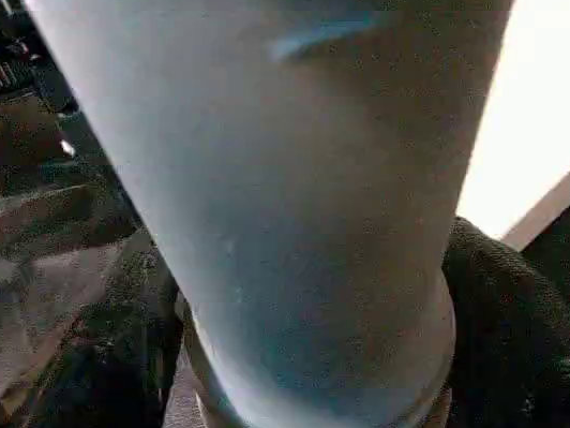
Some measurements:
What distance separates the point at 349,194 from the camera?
4.7 centimeters.
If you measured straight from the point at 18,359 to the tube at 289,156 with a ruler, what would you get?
17.0 centimeters.
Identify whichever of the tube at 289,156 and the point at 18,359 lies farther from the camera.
The point at 18,359.
